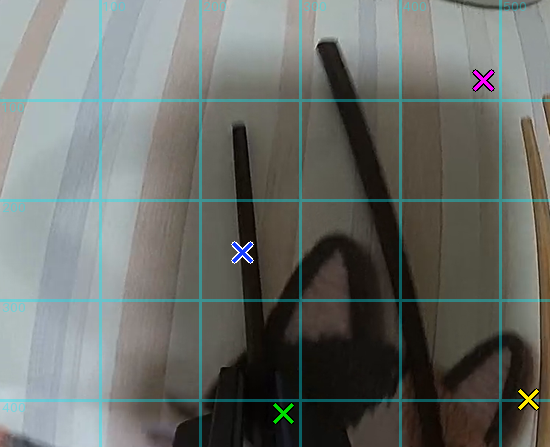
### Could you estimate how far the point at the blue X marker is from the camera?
12.9 cm

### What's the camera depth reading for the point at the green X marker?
9.3 cm

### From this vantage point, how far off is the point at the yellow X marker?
12.5 cm

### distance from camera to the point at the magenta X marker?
15.3 cm

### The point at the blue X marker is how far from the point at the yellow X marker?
10.6 cm

